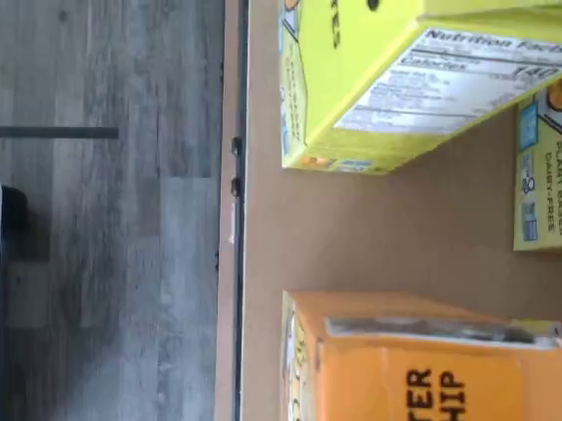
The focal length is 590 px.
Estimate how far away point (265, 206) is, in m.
0.267
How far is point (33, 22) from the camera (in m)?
0.987
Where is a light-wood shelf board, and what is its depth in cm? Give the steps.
Location: (355, 235)
Edges: (245, 234), (512, 238)
Size in the image = sqrt((512 - 245)**2 + (238 - 234)**2) = 267 px
Physical size ~ 12.4 cm
Depth = focal length * physical size / size in the image = 590 * 12.4 / 267 = 27.4 cm
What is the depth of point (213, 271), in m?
0.969
